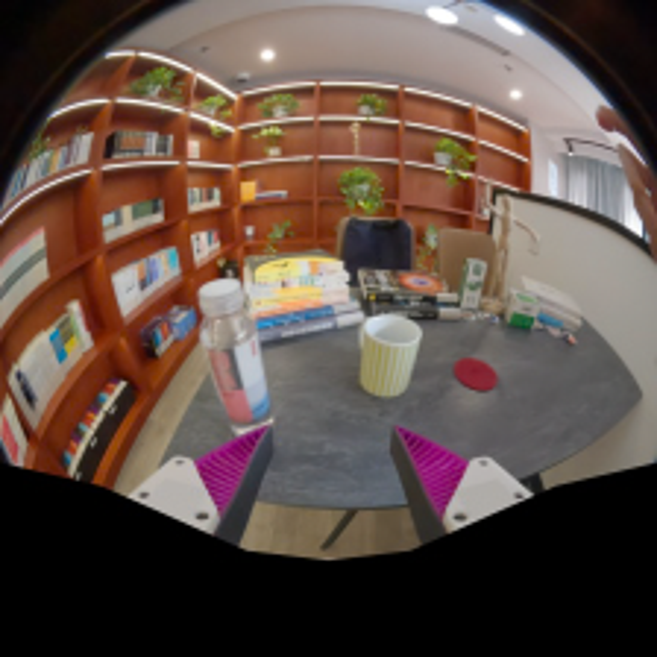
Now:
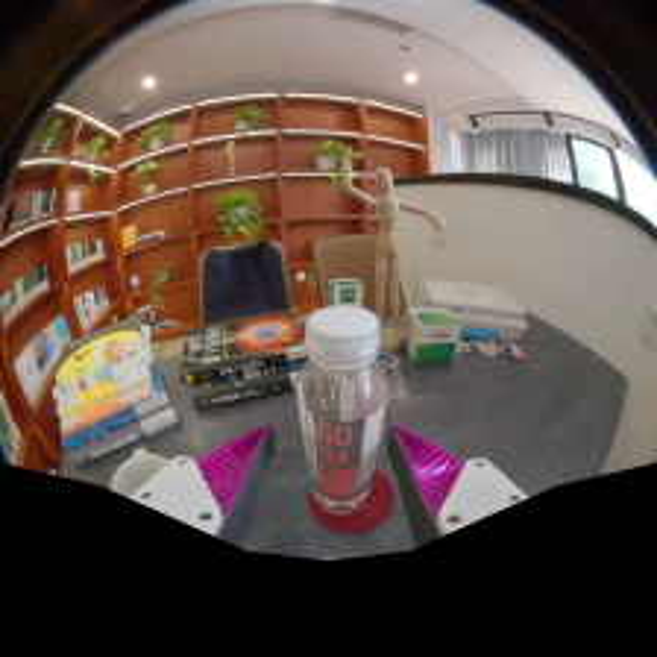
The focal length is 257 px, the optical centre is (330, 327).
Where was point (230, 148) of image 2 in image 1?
[355, 128]
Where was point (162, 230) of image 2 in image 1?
[283, 190]
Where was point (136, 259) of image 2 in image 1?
[253, 212]
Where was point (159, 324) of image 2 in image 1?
hidden
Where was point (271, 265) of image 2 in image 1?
[403, 240]
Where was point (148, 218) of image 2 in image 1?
[268, 178]
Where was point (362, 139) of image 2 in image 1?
[474, 142]
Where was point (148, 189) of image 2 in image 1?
[271, 152]
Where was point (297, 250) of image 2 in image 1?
hidden
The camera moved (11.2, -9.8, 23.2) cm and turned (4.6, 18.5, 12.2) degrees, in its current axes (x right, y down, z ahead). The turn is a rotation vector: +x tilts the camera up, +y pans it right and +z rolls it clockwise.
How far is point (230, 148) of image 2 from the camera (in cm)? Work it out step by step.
Match in image 1: (355, 128)
Lens distortion: too large to triangulate
Estimated depth ~ 171.7 cm
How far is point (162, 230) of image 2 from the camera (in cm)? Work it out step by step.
Match in image 1: (283, 190)
Lens distortion: too large to triangulate
Estimated depth ~ 186.5 cm
